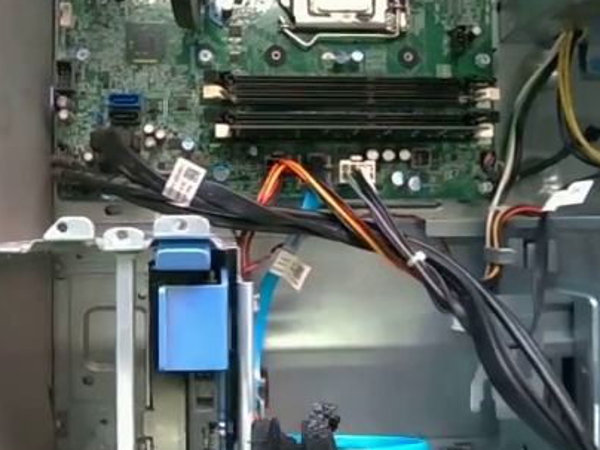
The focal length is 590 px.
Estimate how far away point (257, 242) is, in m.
0.28
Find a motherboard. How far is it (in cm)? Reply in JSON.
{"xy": [265, 6], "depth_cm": 32.5}
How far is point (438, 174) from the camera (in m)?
0.33
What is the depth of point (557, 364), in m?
0.33
